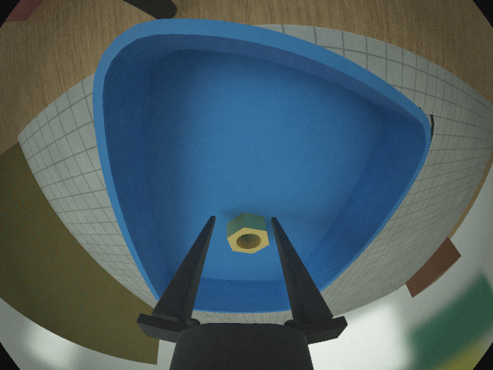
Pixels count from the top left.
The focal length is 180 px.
the surface at (284, 310) forward distance from tips along the gripper's axis ... 15 mm
tool-frame move to the bin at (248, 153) ... 4 mm to the right, 59 mm up and 3 mm back
the surface at (349, 166) horizontal side vs hand ... right
hand lateral shift for the surface at (284, 310) ... 61 mm to the right
TCP correction for the nut ... 2 mm to the right and 7 mm down
